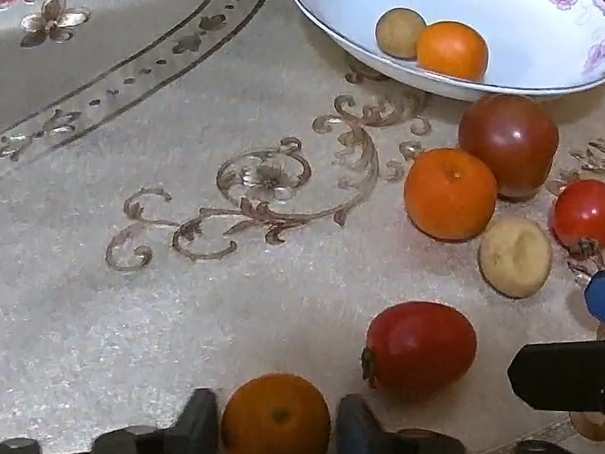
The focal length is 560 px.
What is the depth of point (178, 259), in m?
0.202
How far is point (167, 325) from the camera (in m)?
0.187
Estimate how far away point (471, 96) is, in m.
0.224
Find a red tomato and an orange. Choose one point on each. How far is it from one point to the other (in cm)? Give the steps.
Red tomato: pixel (418, 345), depth: about 16.0 cm
Orange: pixel (275, 427), depth: about 14.0 cm
Offset in the image plane: about 4.5 cm
Depth offset = 16.0 - 14.0 = 2.0 cm
Total distance = sqrt(offset in the image plane^2 + depth offset^2) = sqrt(4.5^2 + 2.0^2) = 4.9 cm
